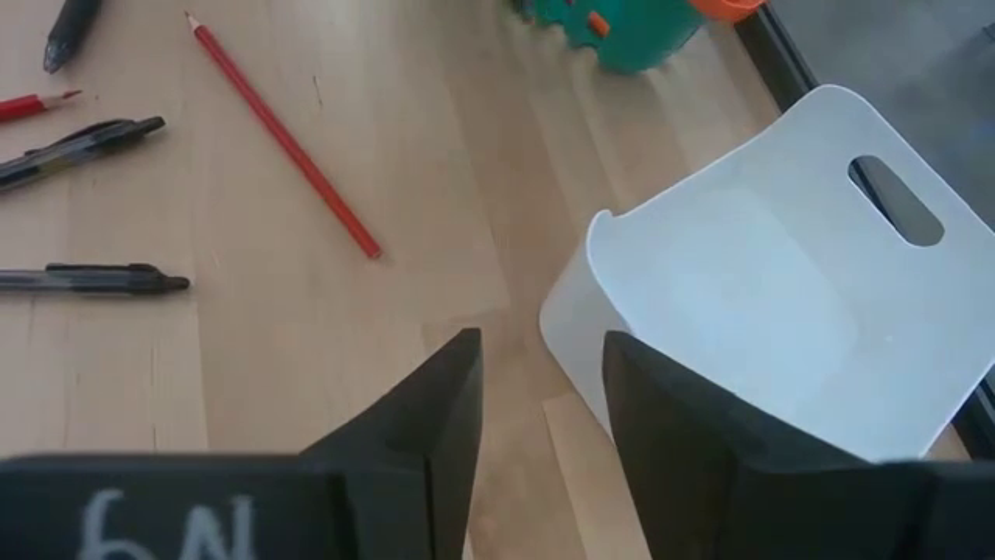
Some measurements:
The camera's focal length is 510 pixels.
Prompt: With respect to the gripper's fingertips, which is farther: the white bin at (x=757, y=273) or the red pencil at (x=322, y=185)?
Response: white bin

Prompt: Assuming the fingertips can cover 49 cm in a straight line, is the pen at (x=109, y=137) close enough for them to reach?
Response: yep

